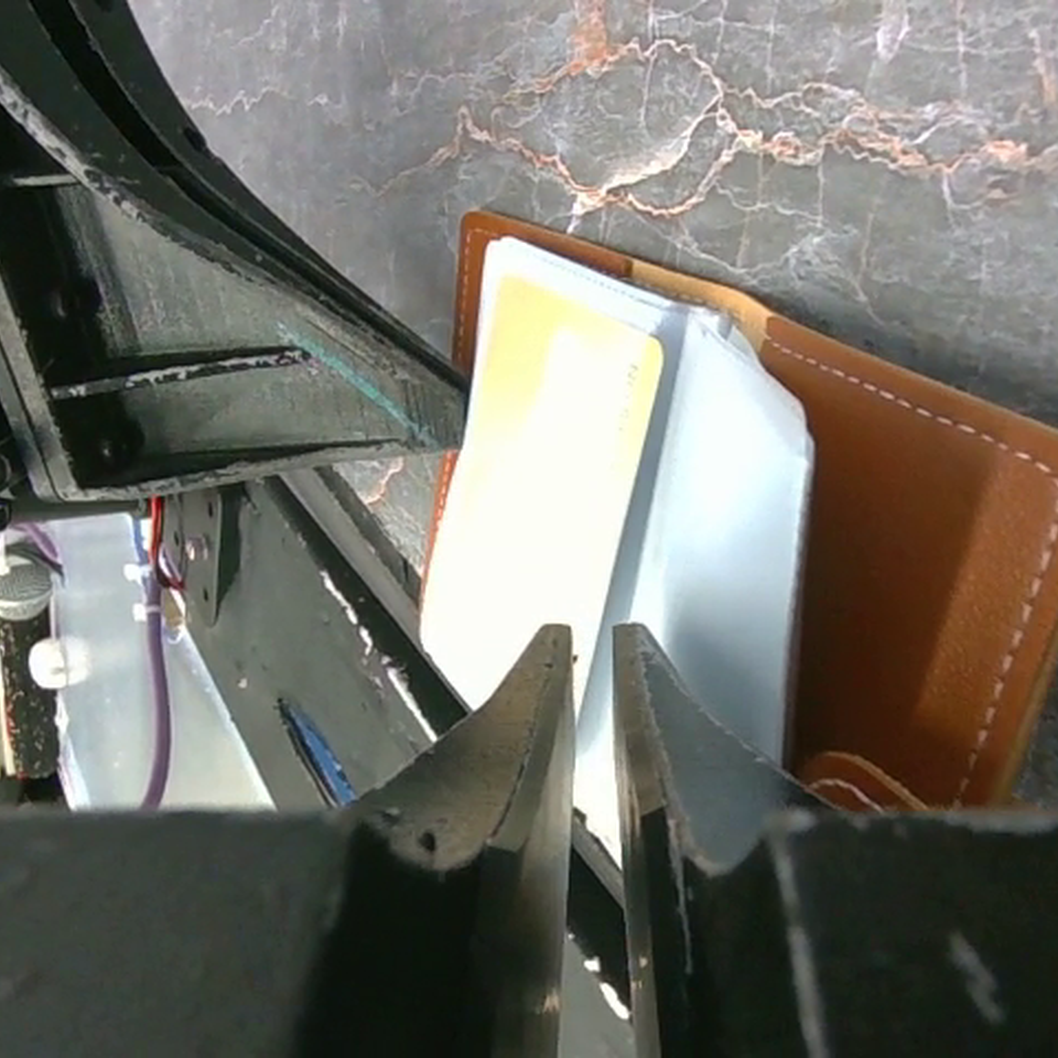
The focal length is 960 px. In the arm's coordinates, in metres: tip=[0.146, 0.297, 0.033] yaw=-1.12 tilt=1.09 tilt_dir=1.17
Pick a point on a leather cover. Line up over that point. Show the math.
Leather cover: at (959, 512)
Going straight down, the gripper lands at: (709, 617)
Error right in the image ≈ 0.052 m
Error up in the image ≈ 0.025 m
Image right, in the arm's axes = (cos(yaw), sin(yaw)) = (cos(-1.12), sin(-1.12)) = (0.436, -0.900)
Image up, in the arm's axes = (-sin(yaw), cos(yaw)) = (0.900, 0.436)
Move = error right * image right + error up * image up = 0.052 * (0.436, -0.900) + 0.025 * (0.900, 0.436) = (0.045, -0.036) m
Goal = tip + move = (0.146, 0.297) + (0.045, -0.036) = (0.191, 0.261) m
Length of the move = sqrt(0.045^2 + (-0.036)^2) = 0.058 m
Lined up already (within 0.02 m)? 0.058 >= 0.02, so no
